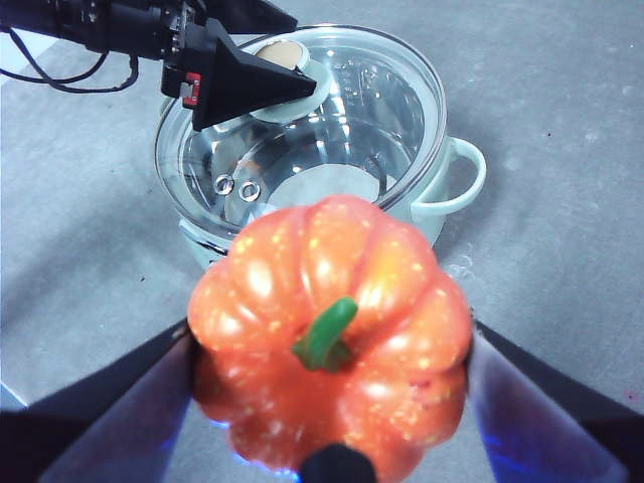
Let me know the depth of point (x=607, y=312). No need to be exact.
38 cm

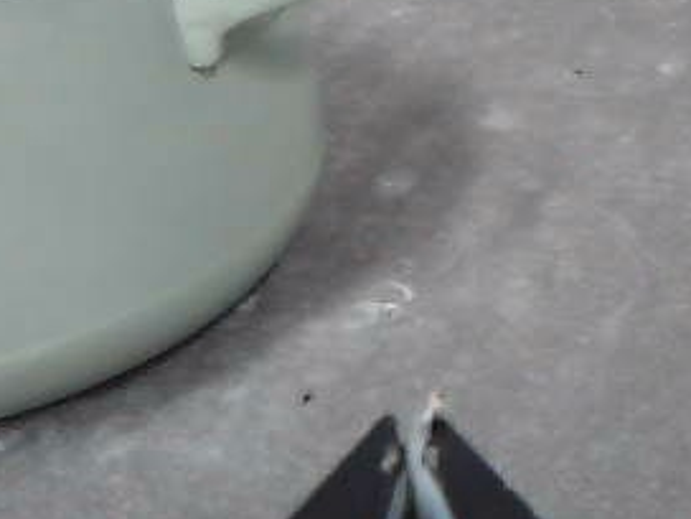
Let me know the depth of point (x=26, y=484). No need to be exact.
32 cm

